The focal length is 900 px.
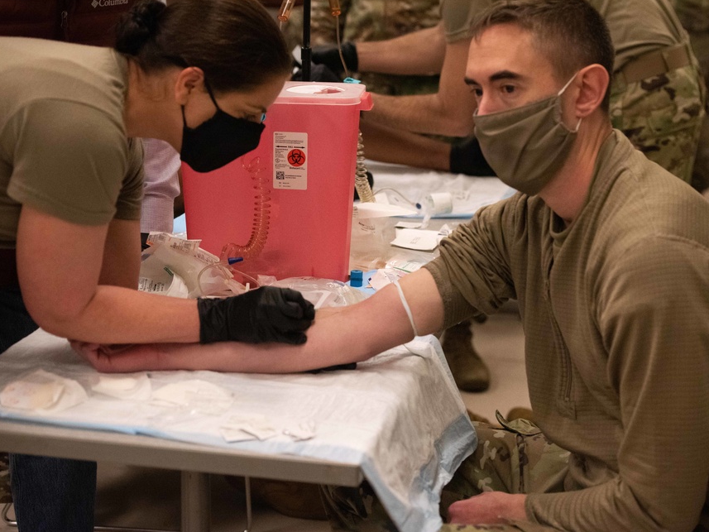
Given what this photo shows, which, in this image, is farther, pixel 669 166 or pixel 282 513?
pixel 669 166

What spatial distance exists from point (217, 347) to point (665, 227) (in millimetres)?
695

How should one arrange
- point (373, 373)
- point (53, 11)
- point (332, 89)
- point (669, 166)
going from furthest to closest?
point (669, 166), point (53, 11), point (332, 89), point (373, 373)

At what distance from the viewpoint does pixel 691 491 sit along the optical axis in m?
1.27

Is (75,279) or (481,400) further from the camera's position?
(481,400)

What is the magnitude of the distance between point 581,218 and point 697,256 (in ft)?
0.65

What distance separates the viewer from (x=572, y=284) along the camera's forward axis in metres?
1.42

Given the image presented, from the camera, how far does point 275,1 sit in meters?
5.08

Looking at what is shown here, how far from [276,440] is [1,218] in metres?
0.54

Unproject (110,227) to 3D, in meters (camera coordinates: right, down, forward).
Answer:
(-0.43, -0.07, 1.59)

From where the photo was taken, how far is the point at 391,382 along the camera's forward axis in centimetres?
141

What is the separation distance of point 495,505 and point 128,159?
2.72 feet

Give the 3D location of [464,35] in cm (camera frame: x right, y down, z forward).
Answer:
(32, -67, 262)

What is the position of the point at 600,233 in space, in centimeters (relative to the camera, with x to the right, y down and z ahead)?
(37, -5, 136)

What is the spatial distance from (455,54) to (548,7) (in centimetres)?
127

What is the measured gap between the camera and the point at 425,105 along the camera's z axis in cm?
291

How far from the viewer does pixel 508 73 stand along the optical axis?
56.4 inches

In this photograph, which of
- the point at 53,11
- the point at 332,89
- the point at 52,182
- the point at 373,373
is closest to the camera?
the point at 52,182

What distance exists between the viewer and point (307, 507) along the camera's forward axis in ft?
7.59

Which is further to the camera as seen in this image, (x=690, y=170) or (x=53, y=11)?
(x=690, y=170)

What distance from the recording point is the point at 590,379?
1417 millimetres

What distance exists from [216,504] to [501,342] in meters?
1.50

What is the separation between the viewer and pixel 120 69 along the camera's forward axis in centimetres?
137
